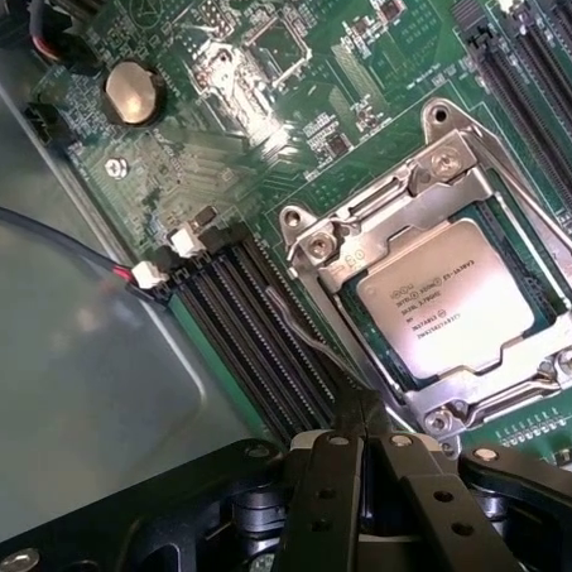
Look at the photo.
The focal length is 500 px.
the small square silver-topped cpu seen at (445, 301) grasp width: 4.2 cm.
Distance (the small square silver-topped cpu seen at (445, 301), the green motherboard seen at (344, 48)): 8.2 cm.
viewer distance to the green motherboard seen at (344, 48): 14.9 cm.
